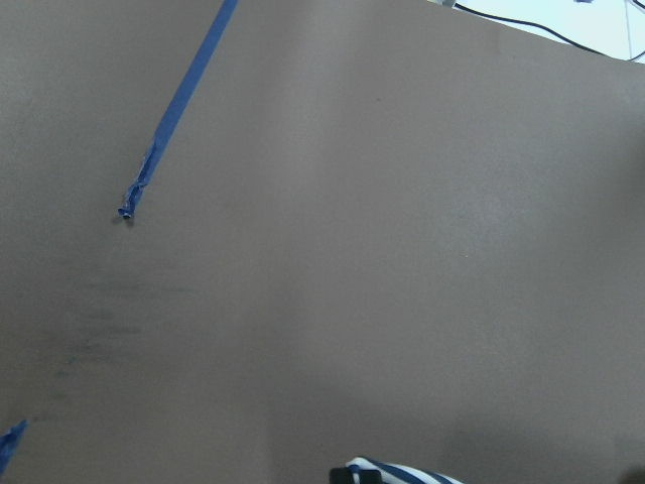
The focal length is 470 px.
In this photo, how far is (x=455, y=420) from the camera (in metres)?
0.250

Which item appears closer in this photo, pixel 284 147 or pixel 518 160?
pixel 284 147

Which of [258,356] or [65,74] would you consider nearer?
[258,356]

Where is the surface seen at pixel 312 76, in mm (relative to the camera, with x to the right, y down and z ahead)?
(-7, -120, 335)

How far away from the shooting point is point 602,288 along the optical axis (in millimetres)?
301

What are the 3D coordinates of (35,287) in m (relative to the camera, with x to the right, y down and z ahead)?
(-0.149, 0.022, 0.242)

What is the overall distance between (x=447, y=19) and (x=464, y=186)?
161 millimetres

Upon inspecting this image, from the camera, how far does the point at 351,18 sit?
36.6 centimetres

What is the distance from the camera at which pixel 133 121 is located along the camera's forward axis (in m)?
0.294

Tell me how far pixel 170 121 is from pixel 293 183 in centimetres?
8.8

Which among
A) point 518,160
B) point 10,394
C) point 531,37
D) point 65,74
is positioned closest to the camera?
point 10,394

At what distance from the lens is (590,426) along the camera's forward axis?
26.1 centimetres

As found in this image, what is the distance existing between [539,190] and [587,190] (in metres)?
0.038

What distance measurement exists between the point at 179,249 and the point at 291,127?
0.112 metres

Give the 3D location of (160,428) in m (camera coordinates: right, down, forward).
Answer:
(-0.078, 0.088, 0.225)

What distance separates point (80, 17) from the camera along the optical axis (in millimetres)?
322

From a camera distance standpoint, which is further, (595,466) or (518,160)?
(518,160)

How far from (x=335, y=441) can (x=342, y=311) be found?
0.068 m

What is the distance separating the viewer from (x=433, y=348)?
0.867 ft

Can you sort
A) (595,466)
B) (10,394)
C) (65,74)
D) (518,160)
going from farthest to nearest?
(518,160), (65,74), (595,466), (10,394)

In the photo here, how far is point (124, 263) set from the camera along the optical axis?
25.5cm

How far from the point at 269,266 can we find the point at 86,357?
104 millimetres

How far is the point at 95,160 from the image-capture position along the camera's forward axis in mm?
278
